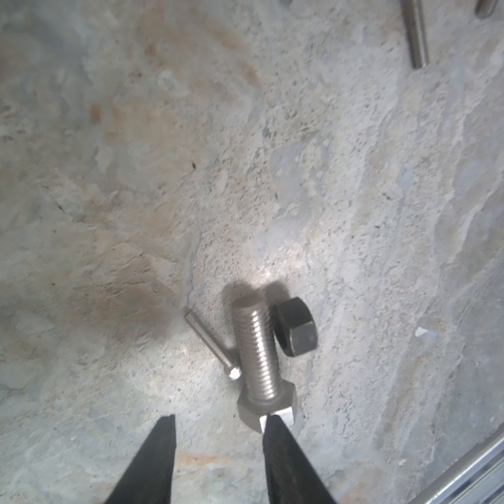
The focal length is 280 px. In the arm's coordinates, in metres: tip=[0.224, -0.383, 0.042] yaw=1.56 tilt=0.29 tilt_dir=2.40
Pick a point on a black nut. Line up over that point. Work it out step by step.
Black nut: pixel (294, 329)
Where the gripper would land: (204, 369)
Gap right in the image ~ 0.034 m
Gap up in the image ~ 0.022 m
Image right, in the arm's axes = (cos(yaw), sin(yaw)) = (cos(1.56), sin(1.56)) = (0.011, 1.000)
Image up, in the arm's axes = (-sin(yaw), cos(yaw)) = (-1.000, 0.011)
Move = gap right * image right + gap up * image up = 0.034 * (0.011, 1.000) + 0.022 * (-1.000, 0.011) = (-0.022, 0.034) m
New position = tip + move = (0.224, -0.383) + (-0.022, 0.034) = (0.202, -0.349) m
Distance to move = sqrt((-0.022)**2 + 0.034**2) = 0.040 m
Lined up to begin with (within 0.02 m)? 0.040 >= 0.02, so no
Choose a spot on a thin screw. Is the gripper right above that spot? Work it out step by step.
Thin screw: pixel (230, 363)
Where the gripper would land: (204, 369)
Gap right in the image ~ 0.012 m
Gap up in the image ~ 0.003 m
Image right, in the arm's axes = (cos(yaw), sin(yaw)) = (cos(1.56), sin(1.56)) = (0.011, 1.000)
Image up, in the arm's axes = (-sin(yaw), cos(yaw)) = (-1.000, 0.011)
Move = gap right * image right + gap up * image up = 0.012 * (0.011, 1.000) + 0.003 * (-1.000, 0.011) = (-0.003, 0.012) m
New position = tip + move = (0.224, -0.383) + (-0.003, 0.012) = (0.221, -0.371) m
Distance to move = sqrt((-0.003)**2 + 0.012**2) = 0.012 m
Lined up (within 0.02 m)? 0.012 < 0.02, so yes
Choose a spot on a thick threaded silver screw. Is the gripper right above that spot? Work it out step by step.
Thick threaded silver screw: pixel (249, 310)
Where the gripper would land: (204, 369)
Gap right in the image ~ 0.018 m
Gap up in the image ~ 0.028 m
Image right, in the arm's axes = (cos(yaw), sin(yaw)) = (cos(1.56), sin(1.56)) = (0.011, 1.000)
Image up, in the arm's axes = (-sin(yaw), cos(yaw)) = (-1.000, 0.011)
Move = gap right * image right + gap up * image up = 0.018 * (0.011, 1.000) + 0.028 * (-1.000, 0.011) = (-0.028, 0.018) m
New position = tip + move = (0.224, -0.383) + (-0.028, 0.018) = (0.196, -0.365) m
Distance to move = sqrt((-0.028)**2 + 0.018**2) = 0.033 m
Lined up (within 0.02 m)? 0.033 >= 0.02, so no
